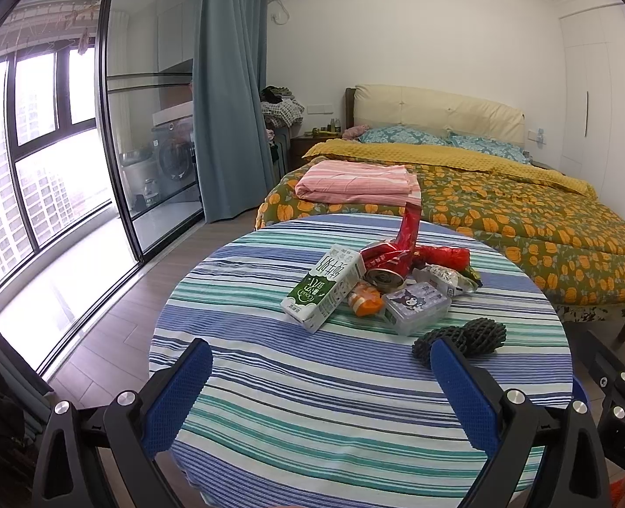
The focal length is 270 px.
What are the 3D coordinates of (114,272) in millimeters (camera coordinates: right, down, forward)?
(-1271, 99, 1371)

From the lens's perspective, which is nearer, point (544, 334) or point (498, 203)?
point (544, 334)

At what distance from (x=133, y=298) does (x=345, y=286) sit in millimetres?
1319

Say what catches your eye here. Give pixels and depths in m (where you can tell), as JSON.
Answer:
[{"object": "crushed red can", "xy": [384, 266], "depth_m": 0.354}, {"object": "red wrapper", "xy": [443, 255], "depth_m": 0.395}, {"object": "orange scrap", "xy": [364, 301], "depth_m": 0.338}, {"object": "small clear box", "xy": [417, 303]}, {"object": "green-and-white milk carton", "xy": [324, 287], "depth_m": 0.331}]

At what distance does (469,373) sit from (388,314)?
0.260 metres

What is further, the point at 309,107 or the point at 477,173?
the point at 309,107

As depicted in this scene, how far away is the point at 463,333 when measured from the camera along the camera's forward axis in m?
0.272

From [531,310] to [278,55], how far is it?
2.913 meters

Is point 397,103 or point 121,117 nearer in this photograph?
point 121,117

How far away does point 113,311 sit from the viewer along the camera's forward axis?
3.564ft

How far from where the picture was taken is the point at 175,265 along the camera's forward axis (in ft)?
4.722

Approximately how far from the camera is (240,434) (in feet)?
0.697

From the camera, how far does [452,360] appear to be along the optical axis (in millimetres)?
87

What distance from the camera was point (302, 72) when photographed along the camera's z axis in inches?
87.81

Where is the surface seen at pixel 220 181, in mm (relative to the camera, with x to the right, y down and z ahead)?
(-647, -513, 1771)

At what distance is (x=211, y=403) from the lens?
24.2 cm

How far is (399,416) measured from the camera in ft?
0.731

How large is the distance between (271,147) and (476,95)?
78.29 inches
